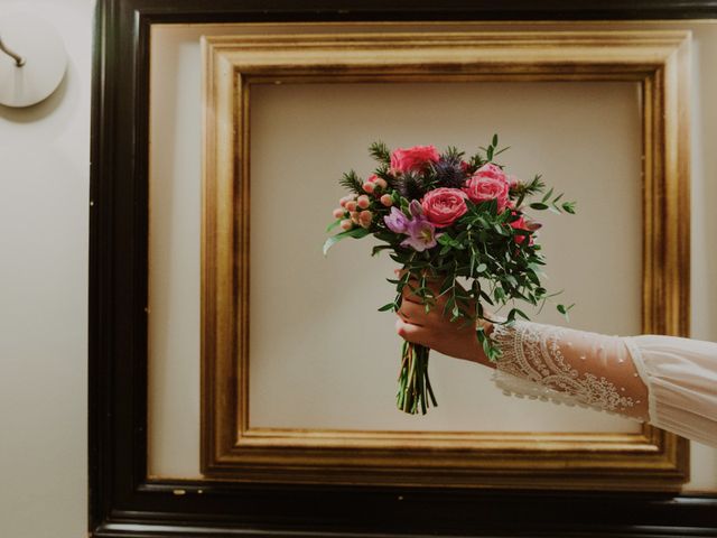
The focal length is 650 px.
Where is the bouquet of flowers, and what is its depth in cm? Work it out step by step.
Pixel: (449, 240)
Edges: (420, 146), (490, 359)
Size in the image = sqrt((490 - 420)^2 + (359 - 146)^2) = 224 px
True size ≈ 23.2 cm
Distance from the camera = focal length * true size / size in the image = 650 * 23.2 / 224 = 67.3 cm
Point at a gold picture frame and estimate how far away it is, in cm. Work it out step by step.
Pixel: (424, 447)
Edges: (202, 457), (689, 37)
Size in the image = sqrt((689 - 202)^2 + (457 - 37)^2) = 643 px
True size ≈ 86.3 cm
Distance from the camera = focal length * true size / size in the image = 650 * 86.3 / 643 = 87.2 cm
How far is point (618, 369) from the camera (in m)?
0.669
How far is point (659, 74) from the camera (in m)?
0.856
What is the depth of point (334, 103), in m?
0.893
